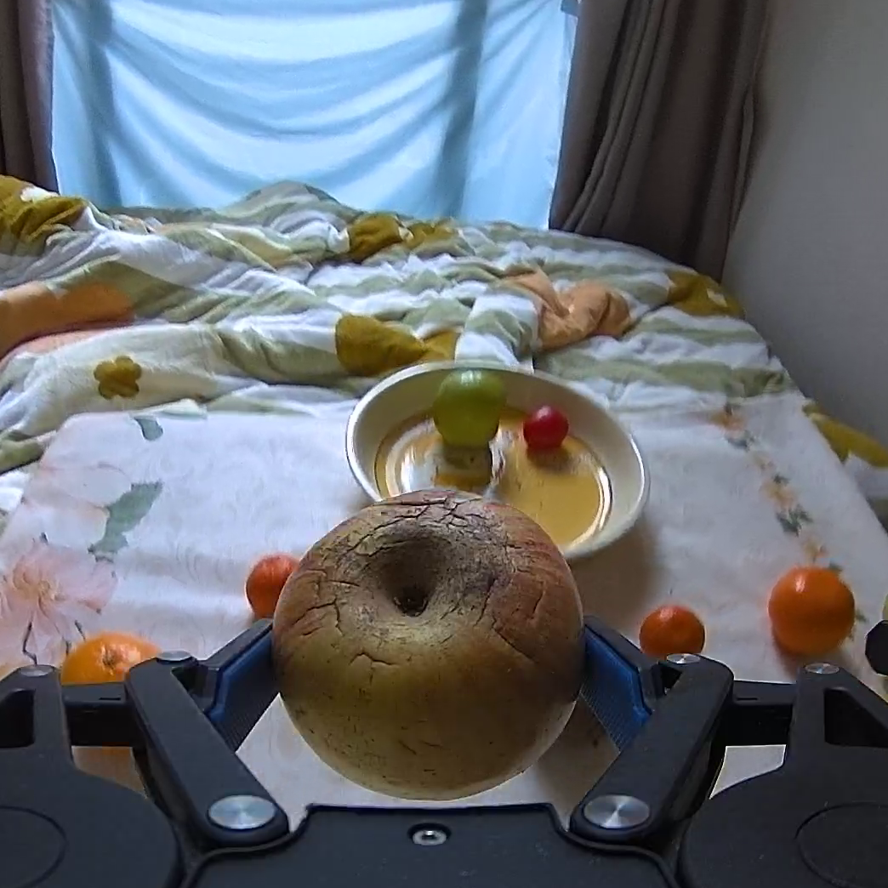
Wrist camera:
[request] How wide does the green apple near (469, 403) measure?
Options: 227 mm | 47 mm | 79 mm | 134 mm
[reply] 47 mm
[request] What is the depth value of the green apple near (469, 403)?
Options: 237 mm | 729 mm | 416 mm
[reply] 416 mm
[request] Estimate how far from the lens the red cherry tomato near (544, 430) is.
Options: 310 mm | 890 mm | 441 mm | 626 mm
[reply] 441 mm
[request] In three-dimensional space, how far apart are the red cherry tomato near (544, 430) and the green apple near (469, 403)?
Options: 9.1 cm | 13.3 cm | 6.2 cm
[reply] 6.2 cm
